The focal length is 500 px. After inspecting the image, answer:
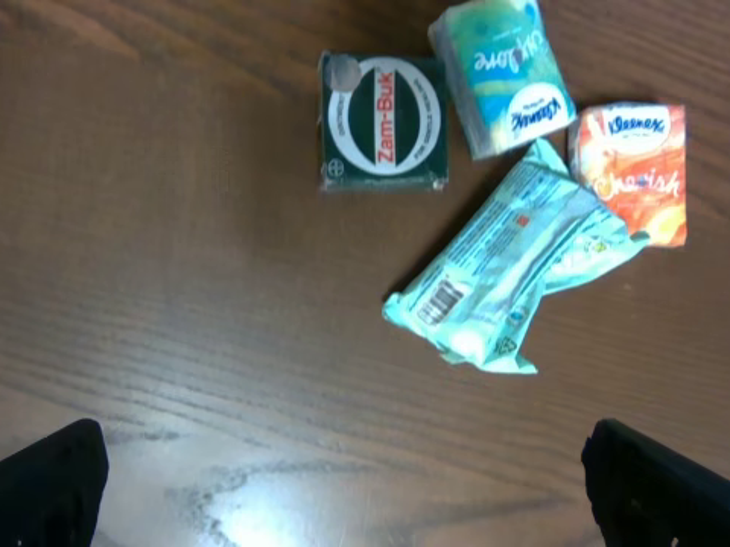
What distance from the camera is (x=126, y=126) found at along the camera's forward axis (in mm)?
241

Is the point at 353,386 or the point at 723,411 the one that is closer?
the point at 353,386

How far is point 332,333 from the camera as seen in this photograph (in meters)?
0.262

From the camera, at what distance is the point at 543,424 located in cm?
28.6

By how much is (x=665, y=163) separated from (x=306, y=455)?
242 millimetres

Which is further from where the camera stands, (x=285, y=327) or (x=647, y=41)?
(x=647, y=41)

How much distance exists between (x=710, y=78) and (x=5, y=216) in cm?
39.7

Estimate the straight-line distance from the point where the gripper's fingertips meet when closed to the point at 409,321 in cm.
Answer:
16.1

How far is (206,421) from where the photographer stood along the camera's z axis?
0.825ft

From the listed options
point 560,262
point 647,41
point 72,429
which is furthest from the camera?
point 647,41

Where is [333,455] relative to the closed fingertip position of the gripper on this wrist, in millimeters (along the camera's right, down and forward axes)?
(-12, 64, 169)

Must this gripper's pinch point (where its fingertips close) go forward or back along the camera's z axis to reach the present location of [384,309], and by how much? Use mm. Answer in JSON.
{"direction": "forward", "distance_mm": 163}

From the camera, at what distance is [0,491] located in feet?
0.221

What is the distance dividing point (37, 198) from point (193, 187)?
0.247 ft

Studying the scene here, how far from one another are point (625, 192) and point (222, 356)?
0.742 feet

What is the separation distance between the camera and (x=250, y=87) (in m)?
0.251

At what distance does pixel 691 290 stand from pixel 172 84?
0.315m

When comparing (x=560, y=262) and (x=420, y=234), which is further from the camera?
(x=420, y=234)

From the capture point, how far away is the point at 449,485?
27.7 cm

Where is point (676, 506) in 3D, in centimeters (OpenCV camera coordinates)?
(4.4, 3.3, 7.1)

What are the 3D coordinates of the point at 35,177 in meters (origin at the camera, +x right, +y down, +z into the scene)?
(-0.162, -0.047, 0.233)

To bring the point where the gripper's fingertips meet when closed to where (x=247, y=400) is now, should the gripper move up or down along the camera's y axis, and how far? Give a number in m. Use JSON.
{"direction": "down", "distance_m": 0.032}

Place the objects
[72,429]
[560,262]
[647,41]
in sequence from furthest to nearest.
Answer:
[647,41], [560,262], [72,429]

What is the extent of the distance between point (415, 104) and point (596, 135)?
0.099 m

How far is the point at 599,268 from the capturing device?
247 mm

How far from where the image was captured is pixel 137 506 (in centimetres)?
24.6

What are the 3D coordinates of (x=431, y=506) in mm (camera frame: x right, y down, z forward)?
(36, 130, 275)
